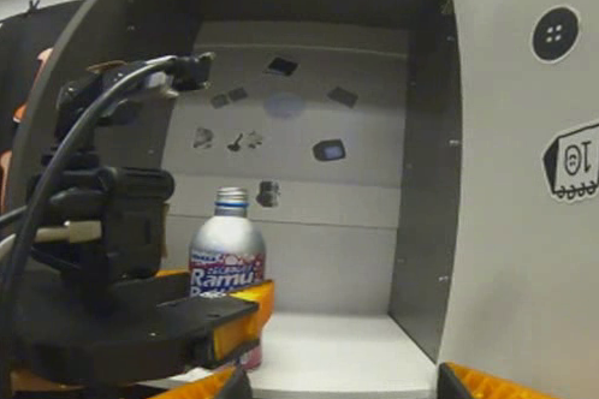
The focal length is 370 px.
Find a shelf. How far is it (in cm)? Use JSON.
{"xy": [339, 359], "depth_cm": 37.5}
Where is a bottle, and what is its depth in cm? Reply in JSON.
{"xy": [226, 245], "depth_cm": 30.2}
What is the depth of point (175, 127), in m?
0.554
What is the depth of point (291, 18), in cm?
54.0
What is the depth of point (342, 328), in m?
0.498
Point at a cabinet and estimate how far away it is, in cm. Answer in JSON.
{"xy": [135, 16], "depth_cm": 30.0}
